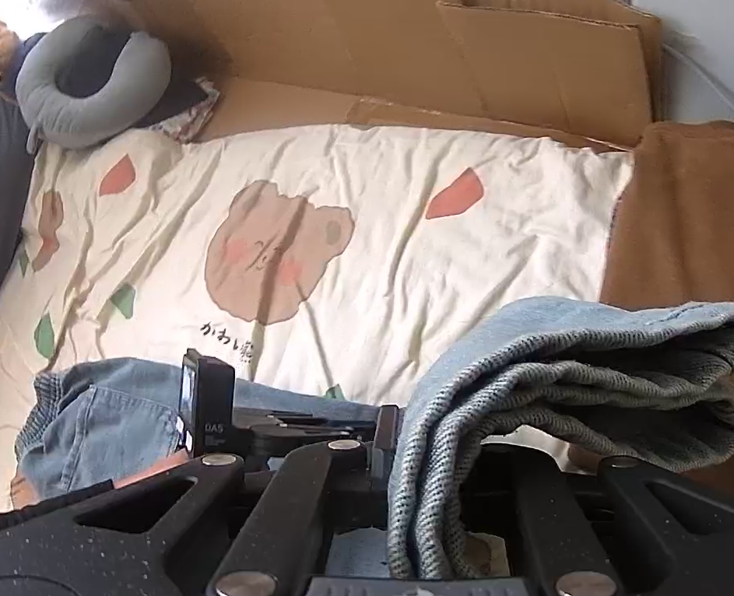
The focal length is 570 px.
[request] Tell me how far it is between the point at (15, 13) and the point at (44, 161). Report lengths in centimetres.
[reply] 32.3 cm
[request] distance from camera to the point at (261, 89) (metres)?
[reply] 0.980 m
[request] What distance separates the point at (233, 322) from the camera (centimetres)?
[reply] 73.1 cm
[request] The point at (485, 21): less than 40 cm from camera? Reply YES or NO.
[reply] NO
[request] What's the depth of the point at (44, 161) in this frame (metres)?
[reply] 0.965 m
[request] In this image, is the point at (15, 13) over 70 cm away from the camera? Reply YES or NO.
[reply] YES
